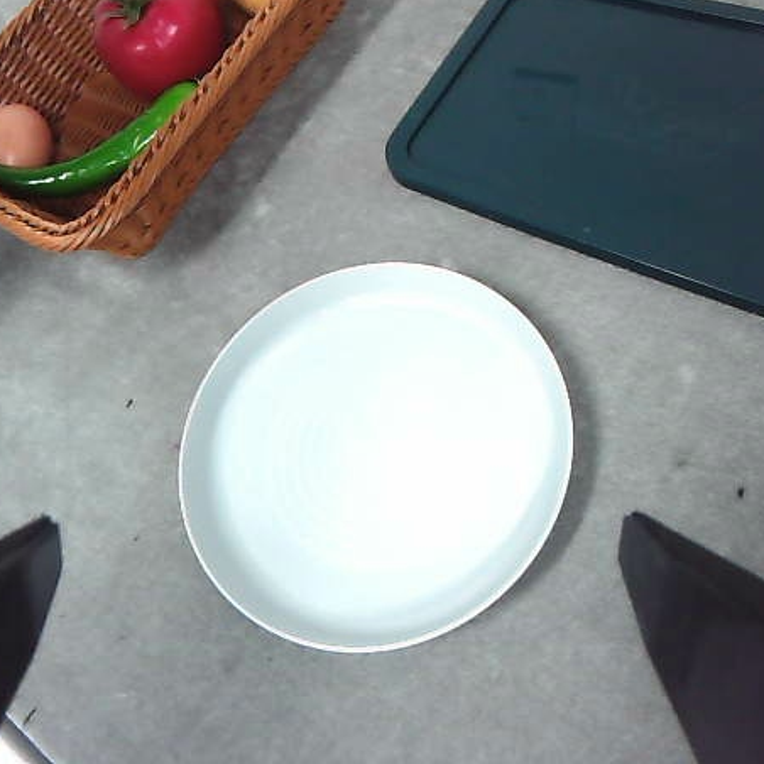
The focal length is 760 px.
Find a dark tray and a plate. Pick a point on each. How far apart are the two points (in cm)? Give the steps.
Dark tray: at (676, 137), depth ≈ 38.2 cm
Plate: at (377, 450), depth ≈ 36.1 cm
Difference in the image plane ≈ 21.5 cm
Depth difference = 38.2 - 36.1 = 2.1 cm
Straight-line distance = √(difference in the image plane² + depth difference²) = √(21.5² + 2.1²) = 21.6 cm
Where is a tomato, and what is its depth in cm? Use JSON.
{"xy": [159, 27], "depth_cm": 45.8}
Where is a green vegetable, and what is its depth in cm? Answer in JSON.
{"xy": [102, 164], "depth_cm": 46.2}
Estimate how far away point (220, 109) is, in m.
0.450
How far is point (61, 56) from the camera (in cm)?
53.5
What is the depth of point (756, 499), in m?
0.302
